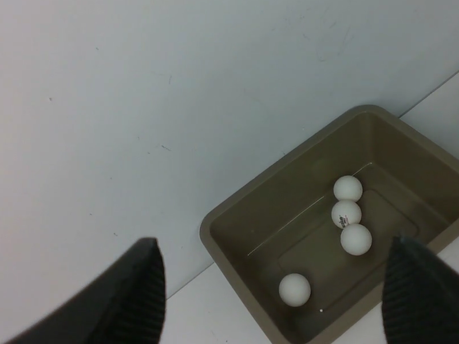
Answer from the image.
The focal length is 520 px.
(1) More than 2 inches wide: is that true of the white table tennis ball located at (294, 288)?
Solution: nope
(2) From the camera, how far is the white table tennis ball located at (294, 288)?
Solution: Along the camera's viewing axis, the white table tennis ball located at (294, 288) is 24.6 inches out.
